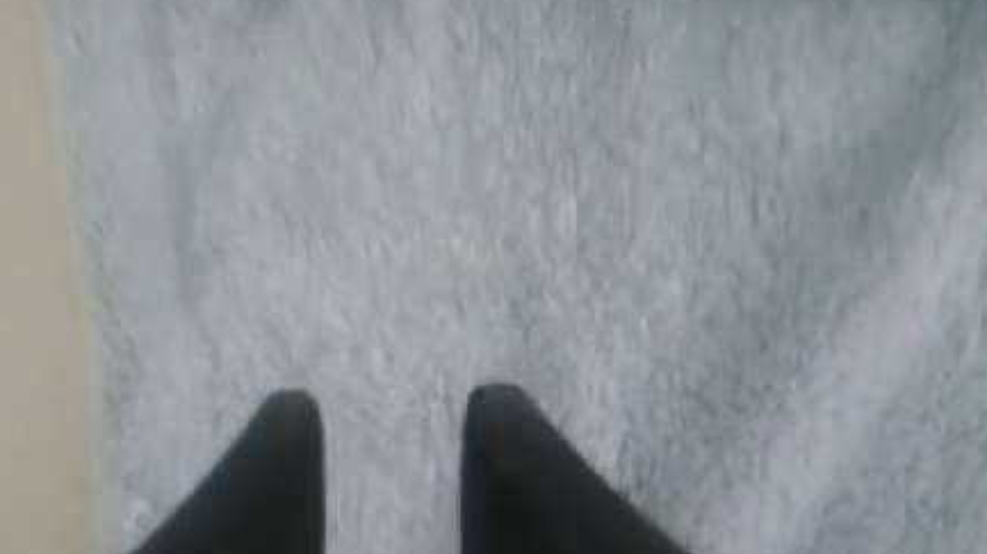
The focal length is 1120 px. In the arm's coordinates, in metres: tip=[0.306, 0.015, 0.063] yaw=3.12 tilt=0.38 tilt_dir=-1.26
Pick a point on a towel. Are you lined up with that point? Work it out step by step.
Towel: pixel (650, 76)
Going straight down, the gripper lands at: (457, 403)
Error right in the picture: about 0.034 m
Error up in the picture: about 0.058 m
Picture right, in the arm's axes = (cos(yaw), sin(yaw)) = (cos(3.12), sin(3.12)) = (-1.000, 0.022)
Picture up, in the arm's axes = (-sin(yaw), cos(yaw)) = (-0.022, -1.000)
Move = error right * picture right + error up * picture up = 0.034 * (-1.000, 0.022) + 0.058 * (-0.022, -1.000) = (-0.035, -0.057) m
Target = tip + move = (0.306, 0.015) + (-0.035, -0.057) = (0.271, -0.042) m
Length of the move = sqrt((-0.035)^2 + (-0.057)^2) = 0.067 m
Lined up (within 0.02 m)? 0.067 >= 0.02, so no
